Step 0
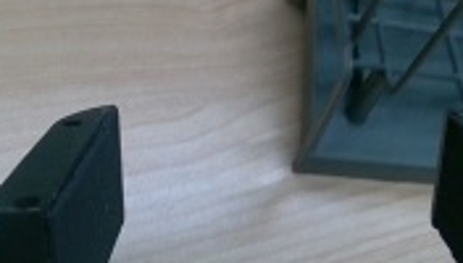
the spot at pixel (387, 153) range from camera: 21.4cm
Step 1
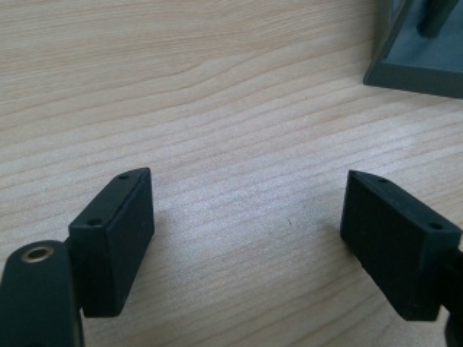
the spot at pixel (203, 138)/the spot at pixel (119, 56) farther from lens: The spot at pixel (119, 56)
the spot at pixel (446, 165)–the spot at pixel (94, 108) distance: 14.6cm
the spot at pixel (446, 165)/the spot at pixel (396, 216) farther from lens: The spot at pixel (446, 165)
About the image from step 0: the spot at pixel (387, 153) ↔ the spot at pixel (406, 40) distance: 5.6cm
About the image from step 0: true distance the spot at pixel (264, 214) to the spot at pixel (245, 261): 1.9cm
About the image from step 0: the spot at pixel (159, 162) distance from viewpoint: 20.8cm
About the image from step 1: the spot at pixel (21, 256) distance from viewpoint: 6.1cm
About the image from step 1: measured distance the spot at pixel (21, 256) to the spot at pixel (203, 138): 7.9cm
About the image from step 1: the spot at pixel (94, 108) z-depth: 13.2cm
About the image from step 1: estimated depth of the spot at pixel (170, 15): 16.5cm
